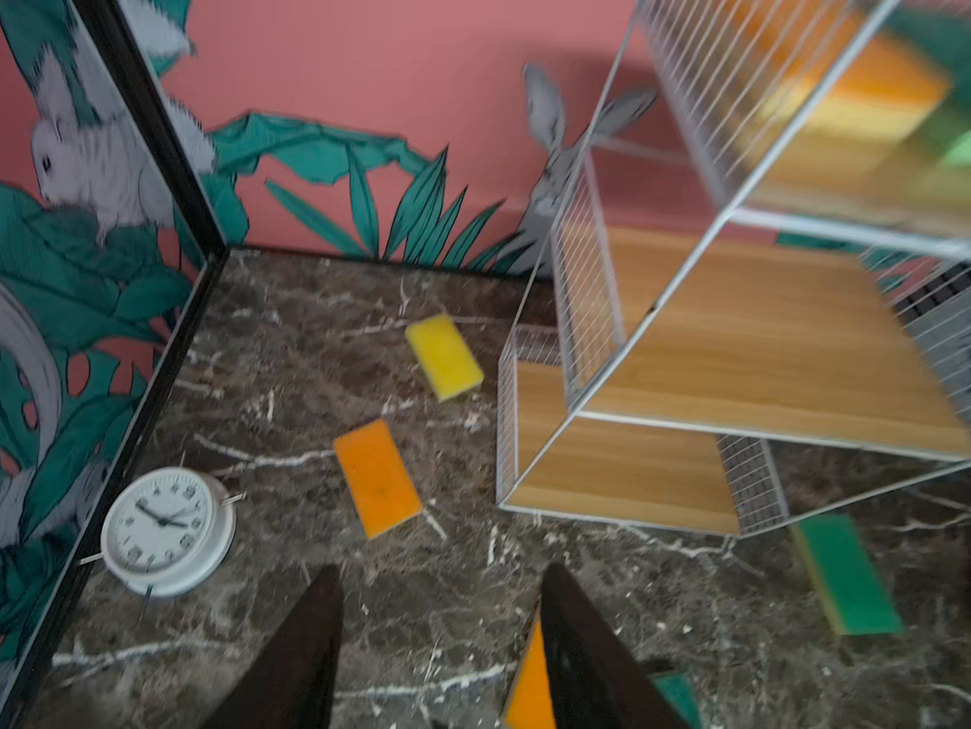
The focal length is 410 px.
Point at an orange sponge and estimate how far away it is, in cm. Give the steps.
Position in the image: (386, 499)
Edges: (354, 430), (396, 524)
Span in pixels = sqrt((396 - 354)^2 + (524 - 430)^2) = 103 px
Real span ≈ 11.6 cm
Distance from the camera = focal length * real span / span in pixels = 410 * 11.6 / 103 = 46.2 cm
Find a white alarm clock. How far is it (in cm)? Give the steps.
Position in the image: (168, 527)
Edges: (125, 488), (210, 573)
Span in pixels = sqrt((210 - 125)^2 + (573 - 488)^2) = 120 px
Real span ≈ 11.9 cm
Distance from the camera = focal length * real span / span in pixels = 410 * 11.9 / 120 = 40.7 cm
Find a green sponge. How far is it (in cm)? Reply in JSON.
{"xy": [856, 601], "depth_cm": 46.2}
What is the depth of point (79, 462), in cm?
47.1
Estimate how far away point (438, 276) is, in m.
0.68
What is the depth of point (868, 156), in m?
0.17
